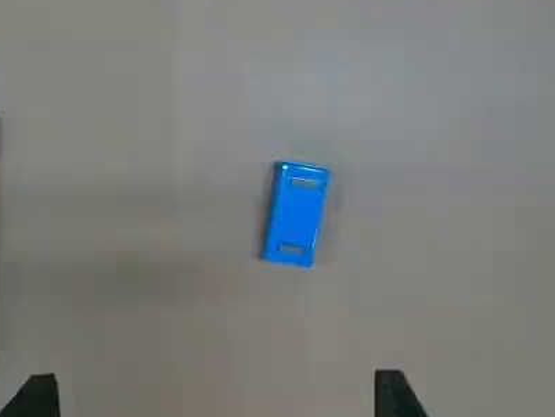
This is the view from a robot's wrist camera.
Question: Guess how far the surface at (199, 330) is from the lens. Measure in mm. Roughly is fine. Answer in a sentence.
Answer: It's roughly 618mm from the lens.

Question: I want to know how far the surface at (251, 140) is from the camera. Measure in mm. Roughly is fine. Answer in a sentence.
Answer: The depth is 591mm.

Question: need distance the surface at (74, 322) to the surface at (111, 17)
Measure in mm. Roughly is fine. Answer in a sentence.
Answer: That's roughly 343mm.

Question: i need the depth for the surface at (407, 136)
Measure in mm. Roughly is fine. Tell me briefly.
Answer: About 604mm.

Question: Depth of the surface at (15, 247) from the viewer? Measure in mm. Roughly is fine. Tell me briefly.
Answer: 588mm from the camera.

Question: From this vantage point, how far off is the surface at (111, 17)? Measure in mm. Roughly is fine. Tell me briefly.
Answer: Roughly 560mm from the viewpoint.

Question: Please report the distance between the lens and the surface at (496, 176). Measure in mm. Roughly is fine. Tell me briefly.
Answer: Maybe 619mm.

